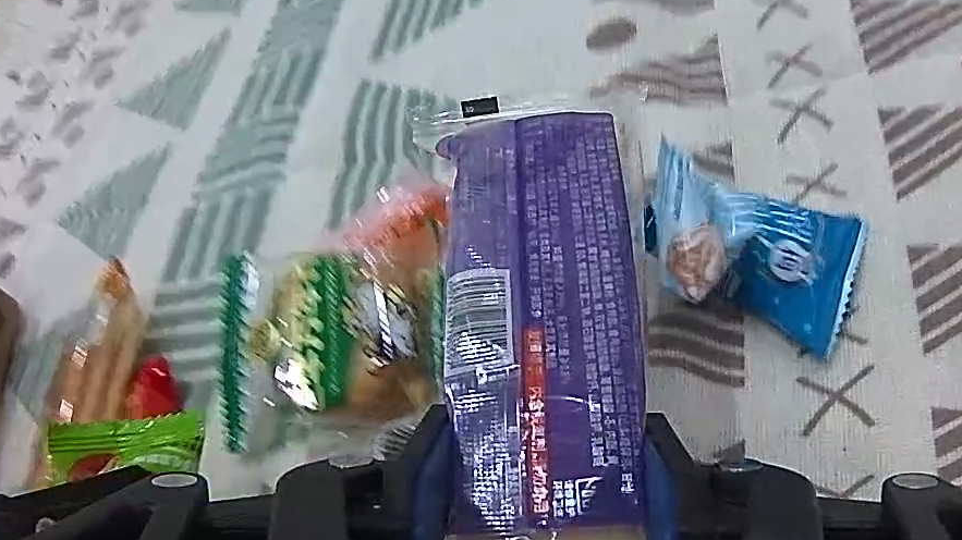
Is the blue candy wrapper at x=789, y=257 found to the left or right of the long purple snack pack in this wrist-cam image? Right.
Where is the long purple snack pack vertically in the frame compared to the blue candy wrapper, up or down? Down.
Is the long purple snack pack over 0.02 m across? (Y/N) Y.
